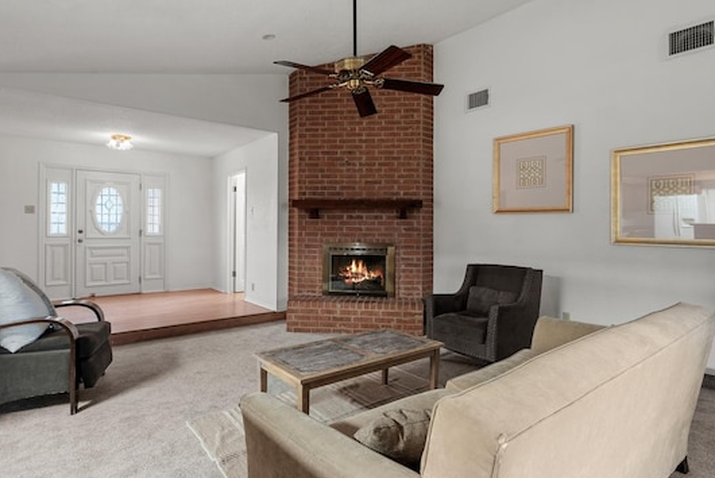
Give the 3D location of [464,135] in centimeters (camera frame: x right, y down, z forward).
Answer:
(115, -111, 466)

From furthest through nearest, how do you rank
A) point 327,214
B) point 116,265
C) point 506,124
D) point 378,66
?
point 116,265
point 327,214
point 506,124
point 378,66

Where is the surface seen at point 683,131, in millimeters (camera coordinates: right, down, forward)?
(2377, -784, 3165)

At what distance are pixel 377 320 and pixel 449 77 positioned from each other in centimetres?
279

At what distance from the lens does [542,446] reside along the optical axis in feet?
3.00

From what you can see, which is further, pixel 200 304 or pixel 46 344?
pixel 200 304

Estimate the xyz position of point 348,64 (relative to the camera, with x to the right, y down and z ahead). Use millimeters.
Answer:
(-55, -1096, 2713)

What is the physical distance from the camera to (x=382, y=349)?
279cm

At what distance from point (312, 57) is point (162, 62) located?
1.50 m

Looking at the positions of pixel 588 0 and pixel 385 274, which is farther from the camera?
pixel 385 274

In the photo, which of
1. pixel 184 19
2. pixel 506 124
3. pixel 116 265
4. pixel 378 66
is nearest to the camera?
pixel 378 66

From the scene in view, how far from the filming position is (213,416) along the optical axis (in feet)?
8.80

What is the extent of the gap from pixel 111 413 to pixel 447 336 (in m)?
2.46

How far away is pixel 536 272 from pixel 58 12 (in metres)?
4.09

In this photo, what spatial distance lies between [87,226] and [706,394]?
7558 millimetres

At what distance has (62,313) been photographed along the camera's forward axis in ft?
17.9

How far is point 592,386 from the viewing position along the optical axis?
1.05m

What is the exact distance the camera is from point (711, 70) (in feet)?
9.92

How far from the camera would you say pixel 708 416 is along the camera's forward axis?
269 cm

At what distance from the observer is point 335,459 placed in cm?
109

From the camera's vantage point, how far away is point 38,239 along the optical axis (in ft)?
20.3

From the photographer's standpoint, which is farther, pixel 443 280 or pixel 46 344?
pixel 443 280

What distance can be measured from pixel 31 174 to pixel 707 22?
770cm
